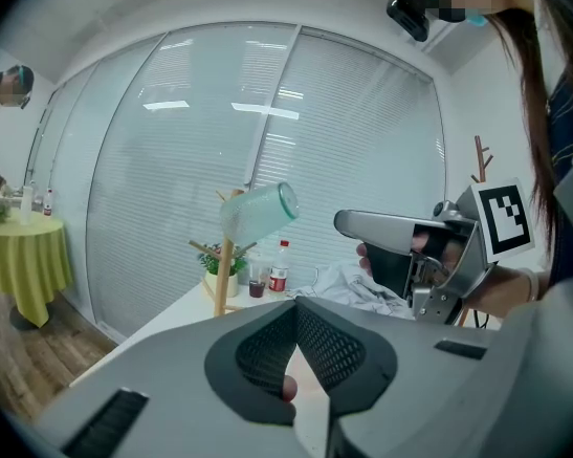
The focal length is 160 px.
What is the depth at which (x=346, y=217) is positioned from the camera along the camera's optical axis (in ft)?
0.440

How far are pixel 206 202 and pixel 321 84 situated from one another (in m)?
0.829

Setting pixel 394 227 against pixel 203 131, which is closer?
pixel 394 227

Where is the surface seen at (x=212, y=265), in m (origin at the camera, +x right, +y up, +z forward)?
(-0.258, -0.128, 0.523)

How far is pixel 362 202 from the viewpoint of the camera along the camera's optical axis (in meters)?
0.674

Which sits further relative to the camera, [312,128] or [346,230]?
[312,128]

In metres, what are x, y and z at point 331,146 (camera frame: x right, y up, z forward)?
(0.204, 0.383, 0.654)

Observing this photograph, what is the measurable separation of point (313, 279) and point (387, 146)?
0.764 meters

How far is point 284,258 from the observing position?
59.0 centimetres

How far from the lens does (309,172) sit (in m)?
0.660

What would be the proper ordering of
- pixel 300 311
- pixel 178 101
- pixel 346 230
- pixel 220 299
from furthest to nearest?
pixel 178 101
pixel 220 299
pixel 346 230
pixel 300 311

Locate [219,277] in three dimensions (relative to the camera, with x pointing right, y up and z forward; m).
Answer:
(-0.120, -0.087, 0.271)

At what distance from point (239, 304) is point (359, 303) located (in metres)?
0.416

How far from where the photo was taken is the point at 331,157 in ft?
2.159

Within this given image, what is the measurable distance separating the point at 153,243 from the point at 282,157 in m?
0.734

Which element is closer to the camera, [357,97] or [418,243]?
[418,243]

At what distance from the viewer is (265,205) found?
0.644ft

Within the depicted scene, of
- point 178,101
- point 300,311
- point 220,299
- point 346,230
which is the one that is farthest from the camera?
point 178,101

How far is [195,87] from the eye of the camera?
607 mm

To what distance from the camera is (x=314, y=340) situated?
0.267 ft

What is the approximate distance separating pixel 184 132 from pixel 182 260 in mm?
604

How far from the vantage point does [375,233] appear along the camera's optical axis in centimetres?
12.0

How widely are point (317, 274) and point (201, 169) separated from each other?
0.679m
